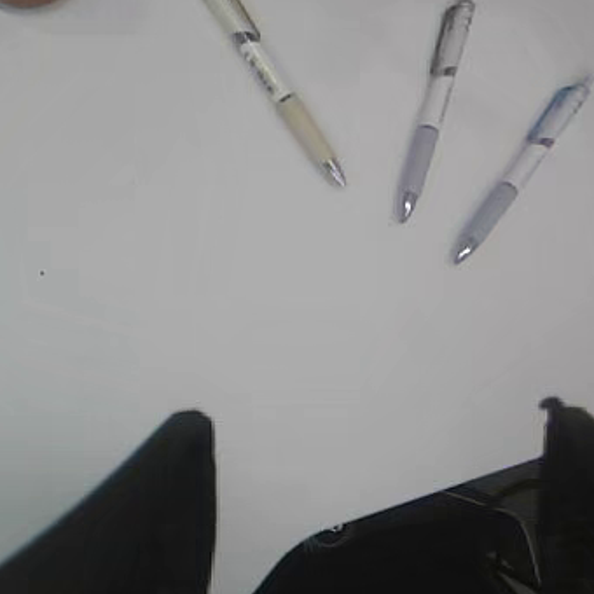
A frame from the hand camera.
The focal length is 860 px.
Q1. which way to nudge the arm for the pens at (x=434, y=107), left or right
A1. right

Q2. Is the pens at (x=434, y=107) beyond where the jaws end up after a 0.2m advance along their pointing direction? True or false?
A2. true

